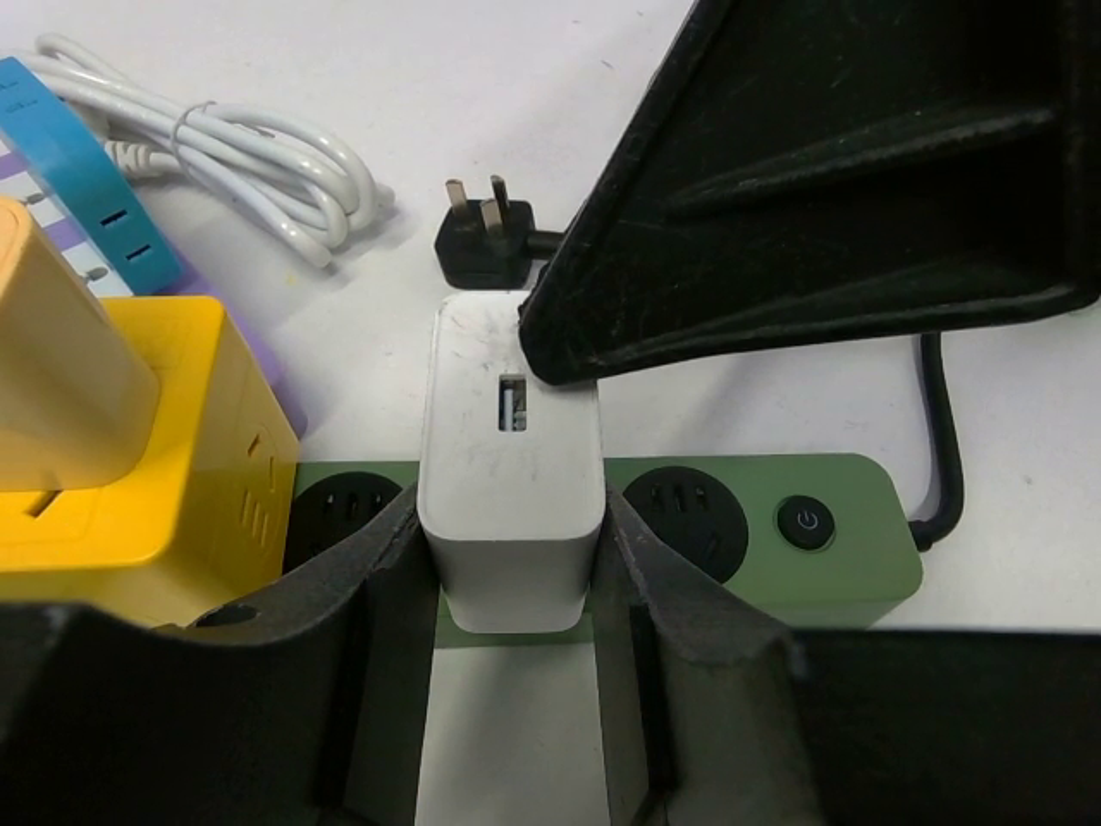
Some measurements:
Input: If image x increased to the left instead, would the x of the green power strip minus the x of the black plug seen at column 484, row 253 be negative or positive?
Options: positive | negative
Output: negative
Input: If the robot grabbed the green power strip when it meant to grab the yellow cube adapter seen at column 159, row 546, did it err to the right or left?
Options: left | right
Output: right
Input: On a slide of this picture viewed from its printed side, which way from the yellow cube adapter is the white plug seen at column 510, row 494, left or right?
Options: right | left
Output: right
